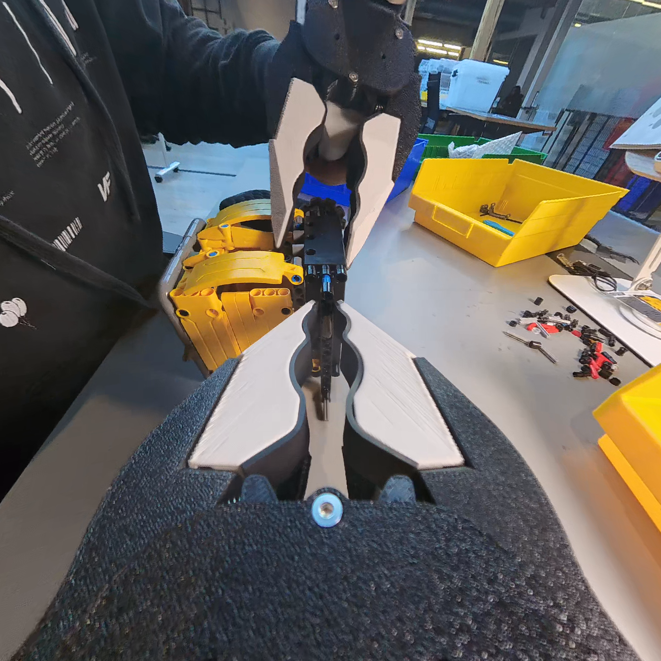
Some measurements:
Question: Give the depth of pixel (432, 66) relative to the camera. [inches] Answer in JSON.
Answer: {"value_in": 161.8}

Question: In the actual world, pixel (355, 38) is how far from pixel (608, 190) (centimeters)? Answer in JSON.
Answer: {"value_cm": 57.2}

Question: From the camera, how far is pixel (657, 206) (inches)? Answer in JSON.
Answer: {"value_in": 137.8}

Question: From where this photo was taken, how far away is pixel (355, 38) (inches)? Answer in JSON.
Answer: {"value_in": 6.7}

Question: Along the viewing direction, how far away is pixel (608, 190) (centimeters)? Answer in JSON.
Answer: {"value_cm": 48.6}

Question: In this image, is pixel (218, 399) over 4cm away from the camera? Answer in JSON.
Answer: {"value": true}

